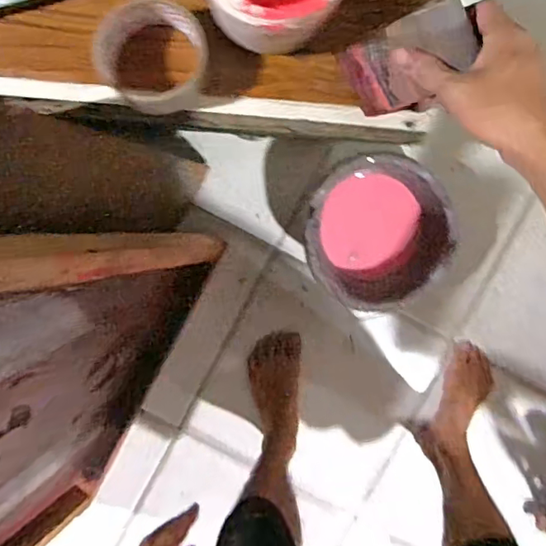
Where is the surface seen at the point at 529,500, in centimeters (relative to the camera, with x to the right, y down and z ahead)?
(52.3, 44.3, 121.1)

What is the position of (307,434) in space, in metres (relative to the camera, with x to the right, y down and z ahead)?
(0.068, 0.298, 1.133)

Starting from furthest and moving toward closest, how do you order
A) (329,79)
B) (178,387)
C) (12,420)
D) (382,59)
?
(178,387), (12,420), (329,79), (382,59)

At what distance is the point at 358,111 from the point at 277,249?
635mm

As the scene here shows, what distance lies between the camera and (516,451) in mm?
1208

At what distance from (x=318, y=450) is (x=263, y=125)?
0.827 m

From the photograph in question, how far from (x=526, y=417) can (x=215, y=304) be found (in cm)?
67.7

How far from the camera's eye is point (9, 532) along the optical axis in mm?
929

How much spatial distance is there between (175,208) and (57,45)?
541 mm

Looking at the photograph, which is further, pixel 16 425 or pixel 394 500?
pixel 394 500

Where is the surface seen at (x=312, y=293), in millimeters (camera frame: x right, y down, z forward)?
(80, 30, 1108)

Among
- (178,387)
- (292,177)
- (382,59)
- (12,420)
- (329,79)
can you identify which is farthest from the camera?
(178,387)

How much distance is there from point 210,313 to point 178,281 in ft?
0.340

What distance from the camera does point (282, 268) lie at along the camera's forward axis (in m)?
1.091

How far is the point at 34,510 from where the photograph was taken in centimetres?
97.5

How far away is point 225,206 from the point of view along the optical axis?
103.9cm

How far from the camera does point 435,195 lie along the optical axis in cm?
89.8

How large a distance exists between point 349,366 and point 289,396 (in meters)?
0.136

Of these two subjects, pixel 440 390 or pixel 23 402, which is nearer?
pixel 23 402

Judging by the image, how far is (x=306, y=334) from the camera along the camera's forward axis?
1.124 metres

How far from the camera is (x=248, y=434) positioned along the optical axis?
1162mm

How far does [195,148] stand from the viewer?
3.235 feet

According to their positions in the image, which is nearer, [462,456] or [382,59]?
[382,59]
